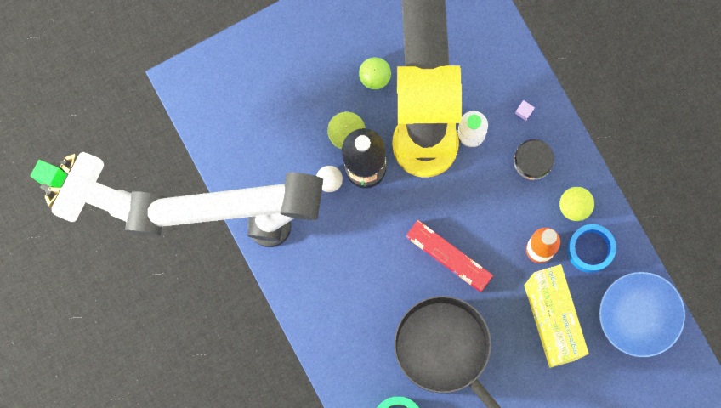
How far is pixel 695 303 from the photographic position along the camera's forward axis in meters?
4.382

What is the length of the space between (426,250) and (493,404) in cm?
36.6

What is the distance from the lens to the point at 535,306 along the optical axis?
3519 millimetres

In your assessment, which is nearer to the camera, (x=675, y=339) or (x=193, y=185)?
(x=675, y=339)

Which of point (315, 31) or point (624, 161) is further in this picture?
point (624, 161)

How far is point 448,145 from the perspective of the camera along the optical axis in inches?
136.44

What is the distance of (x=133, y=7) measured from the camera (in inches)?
178.31

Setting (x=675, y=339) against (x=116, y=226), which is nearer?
(x=675, y=339)

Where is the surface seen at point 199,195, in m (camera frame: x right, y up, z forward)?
(-0.304, 0.015, 3.186)

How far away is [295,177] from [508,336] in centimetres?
76.1

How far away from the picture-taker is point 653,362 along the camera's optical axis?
3.589 meters

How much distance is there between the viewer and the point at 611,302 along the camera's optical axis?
3.588 meters

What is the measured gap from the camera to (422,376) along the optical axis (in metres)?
3.593

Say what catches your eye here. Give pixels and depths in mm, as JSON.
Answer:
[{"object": "bowl", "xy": [642, 314], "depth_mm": 3600}, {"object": "box", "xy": [555, 316], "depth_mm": 3330}]

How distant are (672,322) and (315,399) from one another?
44.91 inches

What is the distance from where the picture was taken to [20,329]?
173.78 inches

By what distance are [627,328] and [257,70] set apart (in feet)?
3.202

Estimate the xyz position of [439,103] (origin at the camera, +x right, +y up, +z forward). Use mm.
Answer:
(148, 187, 3139)
